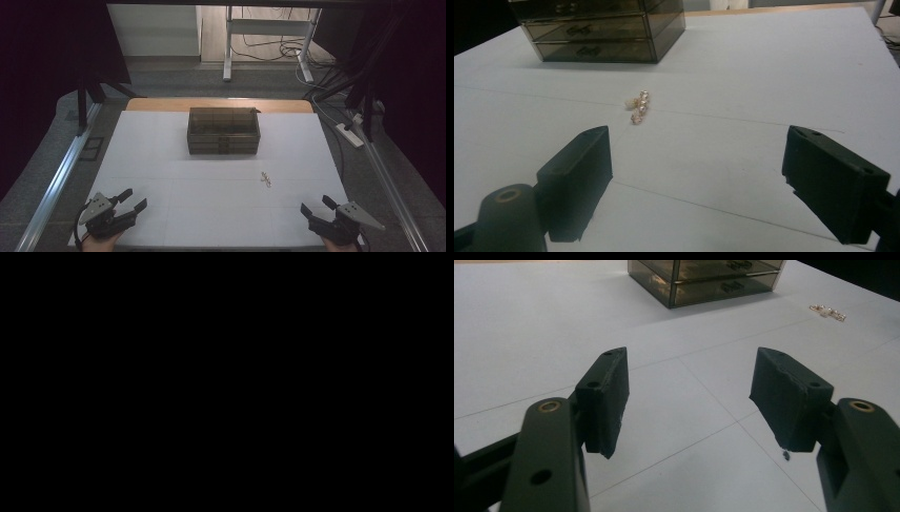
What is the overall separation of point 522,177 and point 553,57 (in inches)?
10.19

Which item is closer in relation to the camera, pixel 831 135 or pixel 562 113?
pixel 831 135

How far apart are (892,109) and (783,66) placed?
4.32 inches

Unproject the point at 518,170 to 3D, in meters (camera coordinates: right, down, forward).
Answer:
(-0.148, 0.042, 0.213)

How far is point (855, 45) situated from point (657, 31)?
24.8cm

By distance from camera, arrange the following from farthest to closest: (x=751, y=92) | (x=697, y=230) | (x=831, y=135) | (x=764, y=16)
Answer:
(x=764, y=16) > (x=751, y=92) > (x=831, y=135) > (x=697, y=230)

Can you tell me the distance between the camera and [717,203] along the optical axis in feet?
0.513

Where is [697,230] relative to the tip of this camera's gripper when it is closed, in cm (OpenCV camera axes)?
(0.5, 5.8, 3.2)

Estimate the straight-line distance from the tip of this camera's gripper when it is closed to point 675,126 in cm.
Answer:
11.0

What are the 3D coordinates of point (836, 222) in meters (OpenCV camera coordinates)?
(0.051, 0.031, 0.072)

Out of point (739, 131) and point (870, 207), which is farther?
point (739, 131)

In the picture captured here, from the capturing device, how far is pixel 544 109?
0.285 meters

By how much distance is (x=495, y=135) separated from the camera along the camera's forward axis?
0.260 metres

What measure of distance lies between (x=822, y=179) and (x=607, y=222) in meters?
0.136

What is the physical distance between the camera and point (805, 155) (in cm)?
8.5

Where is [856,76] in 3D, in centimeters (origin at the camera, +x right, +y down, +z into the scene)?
(18.5, -5.2, 23.2)

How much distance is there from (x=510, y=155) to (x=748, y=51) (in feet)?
1.010

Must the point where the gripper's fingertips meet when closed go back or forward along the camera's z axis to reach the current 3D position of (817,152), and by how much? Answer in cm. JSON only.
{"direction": "back", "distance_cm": 3.4}

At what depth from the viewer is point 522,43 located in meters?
0.508

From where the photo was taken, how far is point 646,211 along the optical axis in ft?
0.528

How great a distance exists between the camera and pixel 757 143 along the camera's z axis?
18.9 cm

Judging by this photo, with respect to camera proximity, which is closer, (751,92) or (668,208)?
(668,208)

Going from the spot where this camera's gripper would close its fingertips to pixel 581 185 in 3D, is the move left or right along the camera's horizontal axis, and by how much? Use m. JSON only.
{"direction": "left", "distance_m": 0.039}

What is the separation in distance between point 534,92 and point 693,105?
0.237 metres

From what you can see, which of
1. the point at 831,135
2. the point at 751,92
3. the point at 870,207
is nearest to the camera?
the point at 870,207

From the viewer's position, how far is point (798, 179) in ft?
0.292

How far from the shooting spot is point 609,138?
8.90 inches
